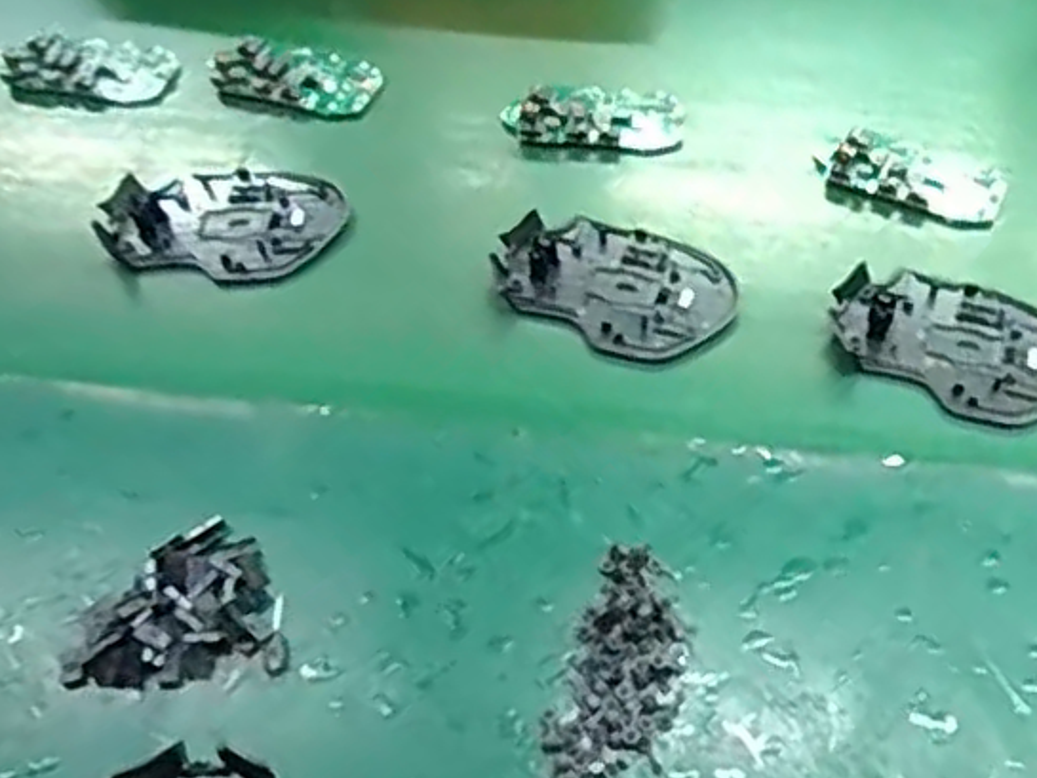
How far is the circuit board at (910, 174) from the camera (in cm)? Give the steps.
Opposite edges: (817, 156), (999, 214)
Physical span ≈ 10.1 cm
Span in pixels = sqrt((999 - 817)^2 + (214 - 156)^2) = 191 px
Focal length ≈ 1100 px
Distance from the camera = focal length * physical span / span in pixels = 1100 * 10.1 / 191 = 58.2 cm
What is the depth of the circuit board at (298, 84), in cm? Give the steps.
Opposite edges: (210, 64), (381, 93)
Physical span ≈ 9.8 cm
Span in pixels = sqrt((381 - 210)^2 + (93 - 64)^2) = 173 px
Distance from the camera = focal length * physical span / span in pixels = 1100 * 9.8 / 173 = 62.3 cm
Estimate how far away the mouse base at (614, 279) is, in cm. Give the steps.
Opposite edges: (490, 253), (735, 320)
Physical span ≈ 12.4 cm
Span in pixels = sqrt((735 - 490)^2 + (320 - 253)^2) = 254 px
Distance from the camera = focal length * physical span / span in pixels = 1100 * 12.4 / 254 = 53.7 cm
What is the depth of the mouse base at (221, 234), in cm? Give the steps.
Opposite edges: (91, 225), (349, 225)
Physical span ≈ 13.1 cm
Span in pixels = 349 - 91 = 258 px
Distance from the camera = focal length * physical span / span in pixels = 1100 * 13.1 / 258 = 55.9 cm
